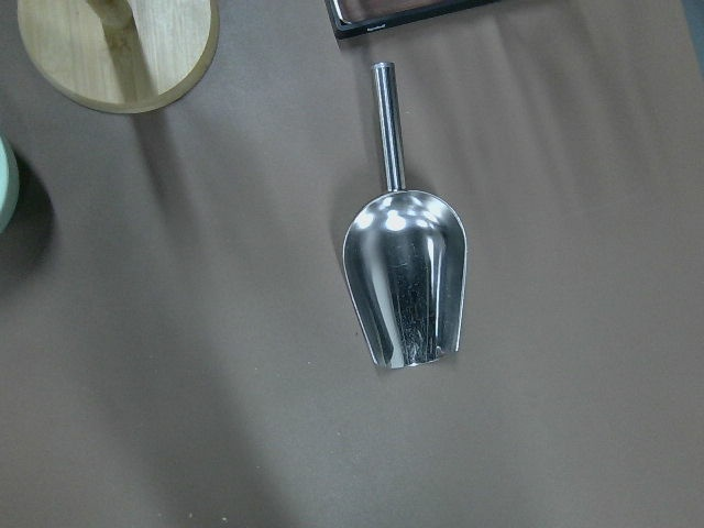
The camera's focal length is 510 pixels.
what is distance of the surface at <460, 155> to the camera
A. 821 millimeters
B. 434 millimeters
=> B
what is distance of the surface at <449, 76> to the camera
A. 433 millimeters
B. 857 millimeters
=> A
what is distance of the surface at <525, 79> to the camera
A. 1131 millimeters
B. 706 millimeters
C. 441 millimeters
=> C
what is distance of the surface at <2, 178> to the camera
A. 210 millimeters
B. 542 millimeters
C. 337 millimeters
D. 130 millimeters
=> C
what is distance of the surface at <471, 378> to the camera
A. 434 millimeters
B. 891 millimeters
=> A
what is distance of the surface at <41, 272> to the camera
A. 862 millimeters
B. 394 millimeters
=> B
